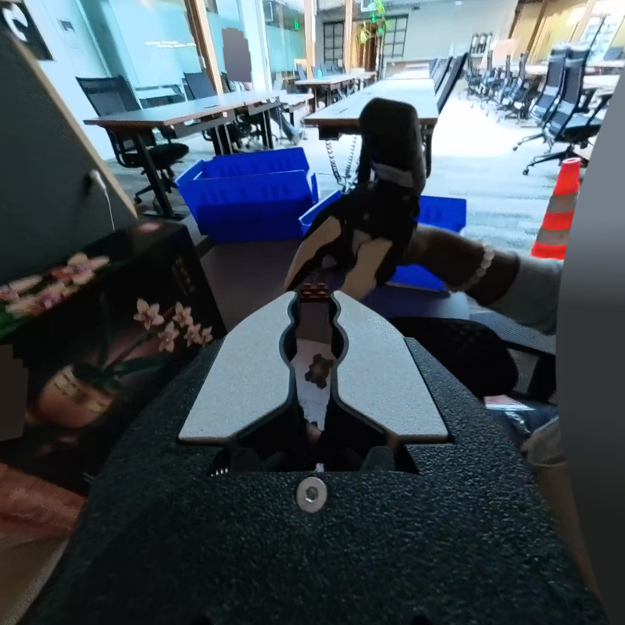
the spot at pixel (420, 445) z-depth ... 0.062 m
the spot at pixel (103, 264) depth estimate ... 0.234 m
the spot at pixel (420, 445)–the spot at pixel (65, 517) distance ... 0.337 m
more distant: the spot at pixel (42, 59) or the spot at pixel (65, 517) ... the spot at pixel (42, 59)
the spot at pixel (250, 113) or the spot at pixel (46, 173) farther away ... the spot at pixel (250, 113)
dist the spot at pixel (46, 173) to the spot at pixel (42, 59) ... 5.358 m
sensor-to-spot at pixel (218, 336) distance ... 0.398 m
